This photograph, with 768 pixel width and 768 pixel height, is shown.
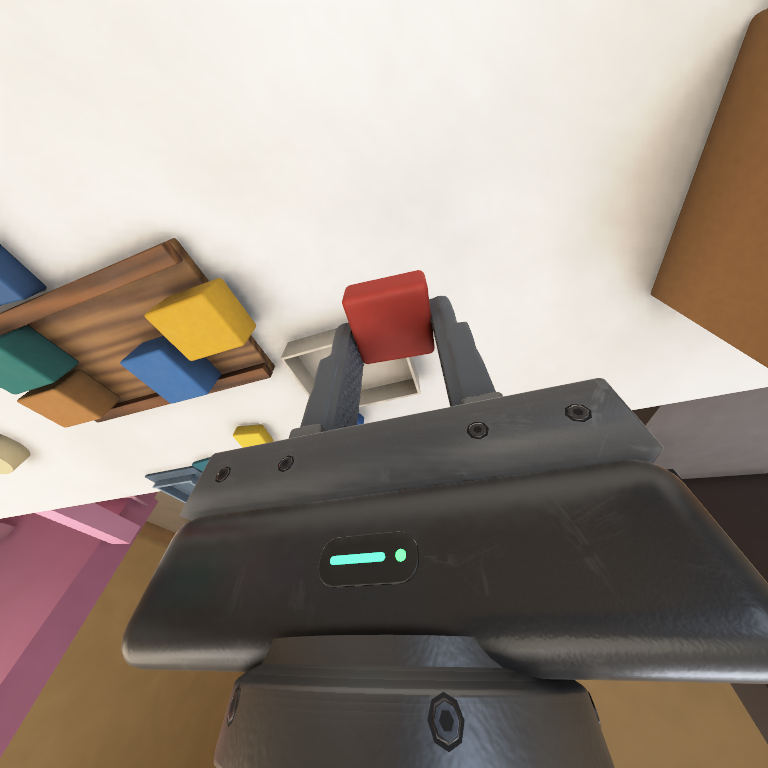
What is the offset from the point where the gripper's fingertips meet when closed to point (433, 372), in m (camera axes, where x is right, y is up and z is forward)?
(0.051, -0.020, 0.158)

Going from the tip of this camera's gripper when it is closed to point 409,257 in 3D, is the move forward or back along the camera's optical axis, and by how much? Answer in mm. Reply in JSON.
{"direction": "forward", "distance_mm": 72}

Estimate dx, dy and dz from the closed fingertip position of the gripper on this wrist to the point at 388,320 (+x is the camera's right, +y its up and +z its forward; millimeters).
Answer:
(-4, -2, -22)

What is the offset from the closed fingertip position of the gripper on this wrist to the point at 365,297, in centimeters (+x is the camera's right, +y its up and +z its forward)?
(-1.4, 0.6, -3.0)

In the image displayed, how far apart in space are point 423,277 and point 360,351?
48 millimetres

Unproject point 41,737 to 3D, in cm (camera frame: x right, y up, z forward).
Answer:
(-231.2, -238.7, 181.6)

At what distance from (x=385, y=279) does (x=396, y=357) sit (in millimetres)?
39

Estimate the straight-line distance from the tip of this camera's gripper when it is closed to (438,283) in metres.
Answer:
0.112

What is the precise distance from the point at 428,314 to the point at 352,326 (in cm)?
3.7

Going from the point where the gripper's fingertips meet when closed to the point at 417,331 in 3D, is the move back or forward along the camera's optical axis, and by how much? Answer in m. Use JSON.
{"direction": "back", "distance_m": 0.018}

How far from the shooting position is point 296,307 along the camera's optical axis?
25.5cm

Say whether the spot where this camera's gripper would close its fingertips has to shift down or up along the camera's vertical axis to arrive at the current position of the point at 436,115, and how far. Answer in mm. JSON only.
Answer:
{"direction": "up", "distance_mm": 133}

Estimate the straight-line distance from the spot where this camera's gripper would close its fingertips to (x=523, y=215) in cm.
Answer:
14.6

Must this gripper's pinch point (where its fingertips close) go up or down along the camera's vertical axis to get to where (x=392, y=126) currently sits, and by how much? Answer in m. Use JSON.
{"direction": "up", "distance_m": 0.129}

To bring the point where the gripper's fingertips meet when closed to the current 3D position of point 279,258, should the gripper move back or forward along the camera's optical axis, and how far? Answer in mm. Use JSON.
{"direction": "forward", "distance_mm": 74}

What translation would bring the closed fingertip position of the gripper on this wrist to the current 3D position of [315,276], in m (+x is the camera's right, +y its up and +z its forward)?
(-0.065, 0.061, 0.084)

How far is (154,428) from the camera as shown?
38.7 cm

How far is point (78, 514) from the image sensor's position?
0.710 metres

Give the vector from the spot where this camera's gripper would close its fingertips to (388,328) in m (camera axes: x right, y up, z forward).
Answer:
(-0.004, -0.006, -0.019)

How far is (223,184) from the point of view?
19.1 cm
